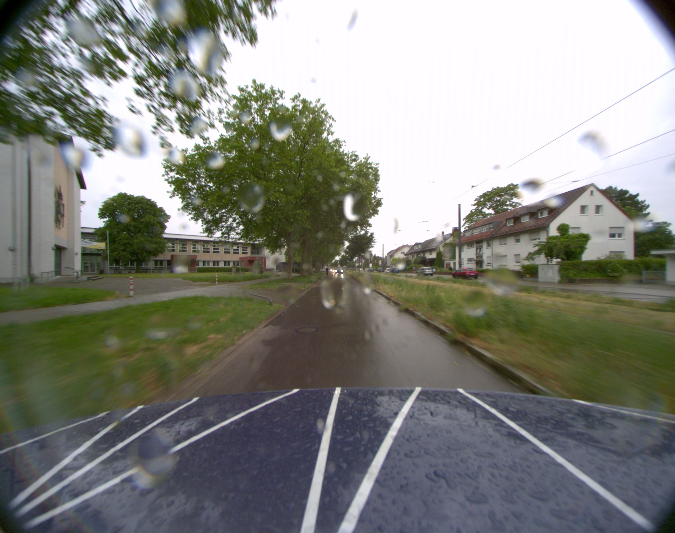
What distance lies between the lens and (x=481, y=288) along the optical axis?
17355 mm

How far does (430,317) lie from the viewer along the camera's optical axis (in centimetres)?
677

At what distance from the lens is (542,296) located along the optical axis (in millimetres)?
12672

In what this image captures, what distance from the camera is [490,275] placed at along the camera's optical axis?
30730 millimetres

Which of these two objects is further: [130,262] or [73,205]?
[130,262]

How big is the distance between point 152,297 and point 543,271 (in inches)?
1187

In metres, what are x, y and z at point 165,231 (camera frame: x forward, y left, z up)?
(47.78, 34.96, 7.58)

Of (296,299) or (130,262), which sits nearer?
(296,299)

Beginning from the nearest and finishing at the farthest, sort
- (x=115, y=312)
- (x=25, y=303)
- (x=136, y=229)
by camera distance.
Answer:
1. (x=115, y=312)
2. (x=25, y=303)
3. (x=136, y=229)

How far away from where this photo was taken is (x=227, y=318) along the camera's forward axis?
714cm

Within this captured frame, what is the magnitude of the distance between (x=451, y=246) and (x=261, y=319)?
194 feet

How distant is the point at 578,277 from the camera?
20.3 meters

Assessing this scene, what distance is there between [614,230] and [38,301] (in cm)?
4741

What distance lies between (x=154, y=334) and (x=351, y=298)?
8.50 m

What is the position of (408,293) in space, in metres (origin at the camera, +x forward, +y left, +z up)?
(10.80, -3.17, -1.13)

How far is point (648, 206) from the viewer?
5170 cm

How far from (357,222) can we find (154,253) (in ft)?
133

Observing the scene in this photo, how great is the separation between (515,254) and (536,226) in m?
4.91

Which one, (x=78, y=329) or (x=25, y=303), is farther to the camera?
(x=25, y=303)

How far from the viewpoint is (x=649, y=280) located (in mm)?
19302

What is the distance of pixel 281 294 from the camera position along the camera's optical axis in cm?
1437

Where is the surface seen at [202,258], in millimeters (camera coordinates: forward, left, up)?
(58716, 33845, 2654)

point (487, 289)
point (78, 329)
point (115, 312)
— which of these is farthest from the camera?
point (487, 289)
